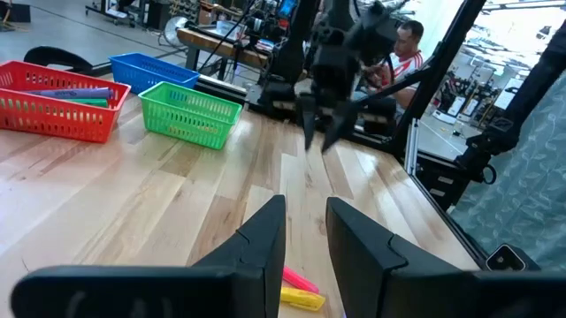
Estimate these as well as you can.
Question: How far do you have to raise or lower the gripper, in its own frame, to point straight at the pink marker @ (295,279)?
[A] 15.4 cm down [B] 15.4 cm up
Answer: [A]

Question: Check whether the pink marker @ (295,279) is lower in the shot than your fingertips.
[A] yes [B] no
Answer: [A]

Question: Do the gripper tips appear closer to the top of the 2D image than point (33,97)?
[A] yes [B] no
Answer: [B]

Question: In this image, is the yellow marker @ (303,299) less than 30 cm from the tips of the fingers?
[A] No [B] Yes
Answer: [B]

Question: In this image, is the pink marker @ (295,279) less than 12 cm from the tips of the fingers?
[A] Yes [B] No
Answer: [B]

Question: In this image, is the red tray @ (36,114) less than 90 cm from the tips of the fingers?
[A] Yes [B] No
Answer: [A]

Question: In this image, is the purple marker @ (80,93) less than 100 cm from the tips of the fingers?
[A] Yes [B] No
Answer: [A]

